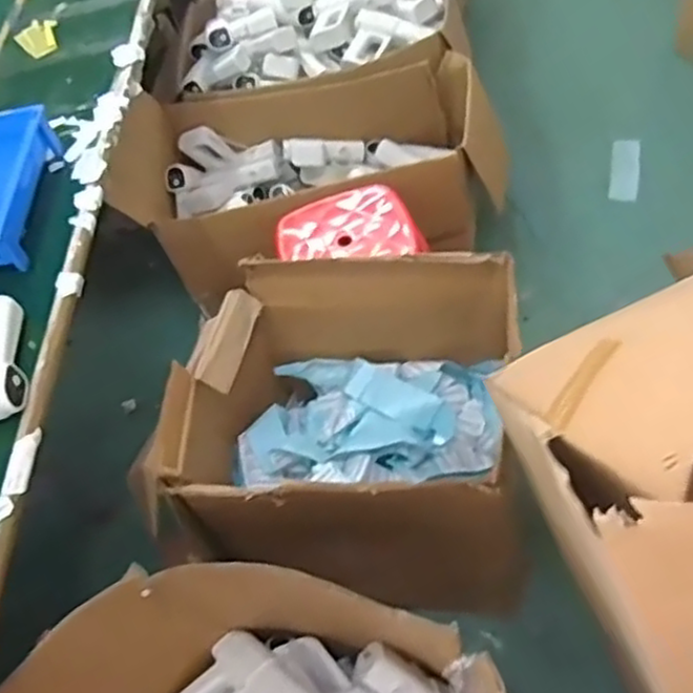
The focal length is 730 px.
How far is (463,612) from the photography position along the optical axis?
1.349m

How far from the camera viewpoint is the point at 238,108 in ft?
5.800

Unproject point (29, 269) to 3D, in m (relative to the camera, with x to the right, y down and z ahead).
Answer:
(-0.470, -0.115, 1.082)

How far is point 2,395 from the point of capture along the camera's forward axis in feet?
2.989

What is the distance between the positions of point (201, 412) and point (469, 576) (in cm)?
57.4

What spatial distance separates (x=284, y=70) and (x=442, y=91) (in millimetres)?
388

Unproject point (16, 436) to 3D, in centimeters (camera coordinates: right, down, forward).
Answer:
(-41.4, 11.2, 91.9)

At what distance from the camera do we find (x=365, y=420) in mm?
1292

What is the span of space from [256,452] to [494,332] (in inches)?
18.43

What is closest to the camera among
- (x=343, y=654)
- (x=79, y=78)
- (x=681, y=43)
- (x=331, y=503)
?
(x=331, y=503)

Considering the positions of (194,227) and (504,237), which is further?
(504,237)

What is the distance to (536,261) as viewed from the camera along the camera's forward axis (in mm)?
1787

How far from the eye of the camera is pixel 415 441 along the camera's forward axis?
1.239m

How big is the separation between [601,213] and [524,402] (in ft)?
3.986

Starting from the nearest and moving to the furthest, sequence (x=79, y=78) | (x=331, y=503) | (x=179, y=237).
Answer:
(x=331, y=503) → (x=79, y=78) → (x=179, y=237)

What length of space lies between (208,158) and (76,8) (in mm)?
442

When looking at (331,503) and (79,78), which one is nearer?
(331,503)

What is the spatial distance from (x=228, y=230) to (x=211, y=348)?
1.455 feet

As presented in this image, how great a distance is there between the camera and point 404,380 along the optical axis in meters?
1.328

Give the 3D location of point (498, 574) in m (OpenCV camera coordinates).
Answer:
(0.278, 0.417, 1.343)

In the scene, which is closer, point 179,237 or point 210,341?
point 210,341

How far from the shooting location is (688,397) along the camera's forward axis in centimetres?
57.8

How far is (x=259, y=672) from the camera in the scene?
3.619 ft
